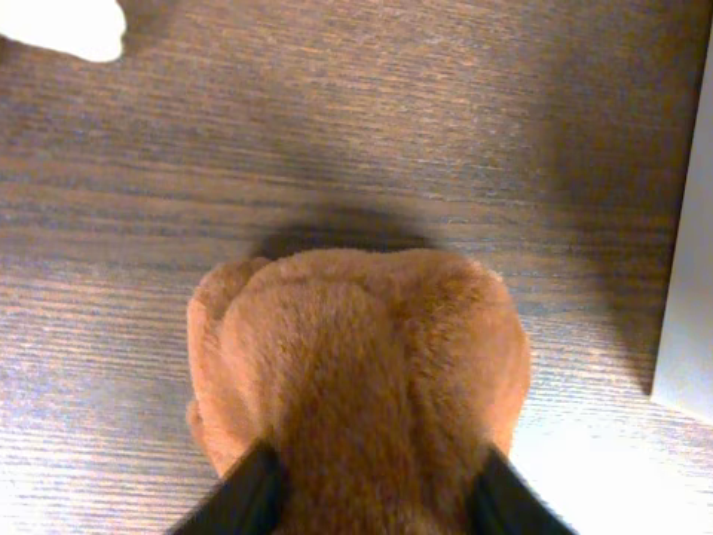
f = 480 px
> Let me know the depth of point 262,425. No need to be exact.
8 cm
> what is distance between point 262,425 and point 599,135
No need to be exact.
15 cm
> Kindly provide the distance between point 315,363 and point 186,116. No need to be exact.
10 cm
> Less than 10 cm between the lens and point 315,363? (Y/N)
Y
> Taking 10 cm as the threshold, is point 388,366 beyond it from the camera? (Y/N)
N
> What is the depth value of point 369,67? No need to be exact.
15 cm
